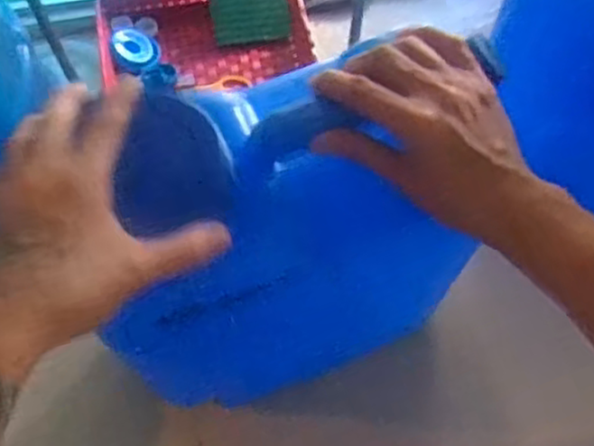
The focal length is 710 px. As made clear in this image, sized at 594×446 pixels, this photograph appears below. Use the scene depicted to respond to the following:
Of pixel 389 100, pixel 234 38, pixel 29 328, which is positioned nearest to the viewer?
pixel 29 328

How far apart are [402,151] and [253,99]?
0.462 feet

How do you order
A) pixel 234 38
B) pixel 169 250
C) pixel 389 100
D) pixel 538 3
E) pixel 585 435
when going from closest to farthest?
pixel 169 250, pixel 389 100, pixel 538 3, pixel 585 435, pixel 234 38

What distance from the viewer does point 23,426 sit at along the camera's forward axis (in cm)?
73.2

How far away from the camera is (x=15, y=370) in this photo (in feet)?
1.118

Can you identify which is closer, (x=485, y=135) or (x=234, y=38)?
(x=485, y=135)

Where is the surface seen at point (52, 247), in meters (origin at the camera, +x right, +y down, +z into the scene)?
(-0.120, 0.012, 0.357)

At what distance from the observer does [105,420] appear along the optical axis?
29.52 inches

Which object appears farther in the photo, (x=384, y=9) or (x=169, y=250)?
(x=384, y=9)

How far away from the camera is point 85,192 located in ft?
1.214

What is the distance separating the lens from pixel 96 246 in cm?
36.6

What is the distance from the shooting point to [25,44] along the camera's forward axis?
0.694 meters

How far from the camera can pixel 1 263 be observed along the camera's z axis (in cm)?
34.3

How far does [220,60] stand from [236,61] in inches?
0.84

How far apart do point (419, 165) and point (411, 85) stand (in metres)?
0.048

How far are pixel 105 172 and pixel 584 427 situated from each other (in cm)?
58.1

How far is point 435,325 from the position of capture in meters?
0.775

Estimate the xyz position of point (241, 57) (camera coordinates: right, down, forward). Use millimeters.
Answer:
(-73, -220, 963)

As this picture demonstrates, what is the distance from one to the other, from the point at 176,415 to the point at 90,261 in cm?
44.6

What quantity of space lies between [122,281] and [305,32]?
2.105 ft

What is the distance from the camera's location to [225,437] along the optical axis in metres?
0.781

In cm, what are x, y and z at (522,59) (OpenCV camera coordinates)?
(21.0, -15.3, 66.8)
